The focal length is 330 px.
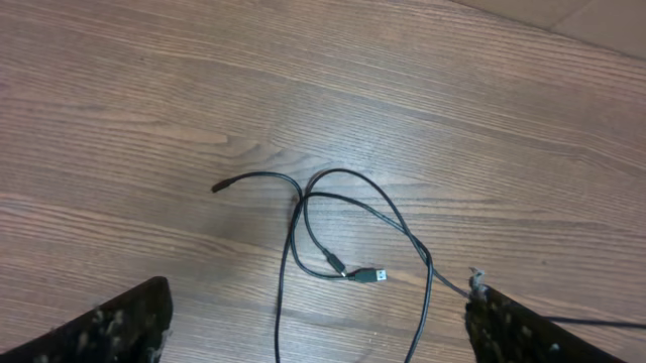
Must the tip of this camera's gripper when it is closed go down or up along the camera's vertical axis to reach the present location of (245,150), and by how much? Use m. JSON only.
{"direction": "up", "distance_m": 0.072}

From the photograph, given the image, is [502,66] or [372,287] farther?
[502,66]

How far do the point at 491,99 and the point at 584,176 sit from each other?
182mm

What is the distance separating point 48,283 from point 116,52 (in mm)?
278

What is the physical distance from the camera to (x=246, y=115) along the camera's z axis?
0.41m

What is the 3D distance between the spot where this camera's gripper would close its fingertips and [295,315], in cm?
33.9

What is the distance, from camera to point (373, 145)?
42.7cm

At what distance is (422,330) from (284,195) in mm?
253

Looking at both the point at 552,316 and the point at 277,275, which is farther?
the point at 552,316

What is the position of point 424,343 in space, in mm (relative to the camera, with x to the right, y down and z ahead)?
(130, 212, 428)

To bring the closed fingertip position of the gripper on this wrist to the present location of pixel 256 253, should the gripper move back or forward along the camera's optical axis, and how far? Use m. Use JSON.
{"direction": "forward", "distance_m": 0.306}

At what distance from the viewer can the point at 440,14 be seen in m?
0.45

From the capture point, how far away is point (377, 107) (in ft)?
1.41

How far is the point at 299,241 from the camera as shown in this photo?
0.41 metres

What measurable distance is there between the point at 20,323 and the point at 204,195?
0.24m

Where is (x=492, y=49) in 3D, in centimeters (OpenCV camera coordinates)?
(23.5, -18.6, 45.7)

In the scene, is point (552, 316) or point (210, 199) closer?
point (210, 199)

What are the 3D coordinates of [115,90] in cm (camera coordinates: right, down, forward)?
(-24.8, -10.9, 38.6)

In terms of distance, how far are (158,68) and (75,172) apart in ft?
0.51

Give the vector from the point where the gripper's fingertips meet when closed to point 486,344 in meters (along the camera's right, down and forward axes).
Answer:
(0.043, 0.009, -0.009)

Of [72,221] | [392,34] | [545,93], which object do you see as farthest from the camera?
[545,93]

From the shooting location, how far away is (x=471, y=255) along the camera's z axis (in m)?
0.44

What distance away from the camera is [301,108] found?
416mm

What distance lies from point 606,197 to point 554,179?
3.45 inches

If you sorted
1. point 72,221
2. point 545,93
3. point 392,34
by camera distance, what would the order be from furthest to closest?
1. point 545,93
2. point 392,34
3. point 72,221

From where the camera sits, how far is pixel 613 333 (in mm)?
467

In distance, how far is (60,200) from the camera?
0.37 meters
